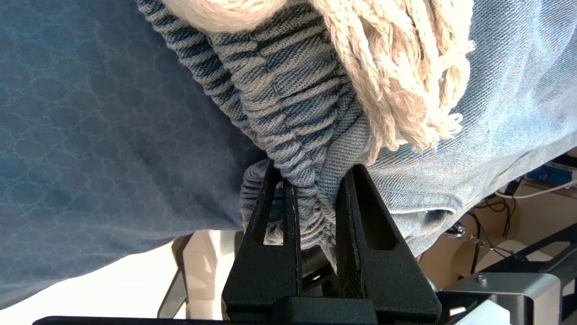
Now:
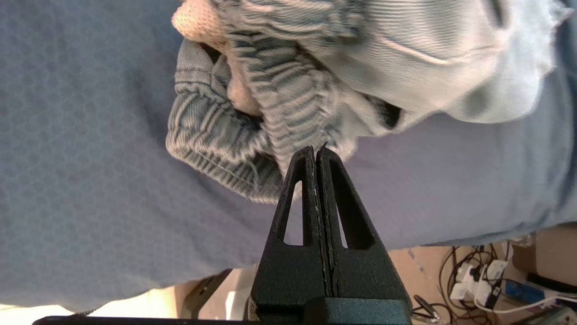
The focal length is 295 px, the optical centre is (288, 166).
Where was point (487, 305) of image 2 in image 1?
[506, 192]
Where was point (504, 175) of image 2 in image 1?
out of view
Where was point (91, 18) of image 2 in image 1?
out of view
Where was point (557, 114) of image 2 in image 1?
out of view
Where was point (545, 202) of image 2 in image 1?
out of view
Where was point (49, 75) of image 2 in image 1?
out of view
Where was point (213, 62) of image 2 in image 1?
out of view
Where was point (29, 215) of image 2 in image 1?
out of view
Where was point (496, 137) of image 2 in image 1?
out of view
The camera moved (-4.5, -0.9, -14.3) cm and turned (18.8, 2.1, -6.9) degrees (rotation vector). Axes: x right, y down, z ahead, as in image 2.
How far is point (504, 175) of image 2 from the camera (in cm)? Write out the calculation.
Match in image 1: out of view, so can't triangulate
Depth by eye ~ 37.2 cm
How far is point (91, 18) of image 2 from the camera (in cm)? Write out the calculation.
Match in image 1: out of view, so can't triangulate
Depth by eye ~ 16.9 cm
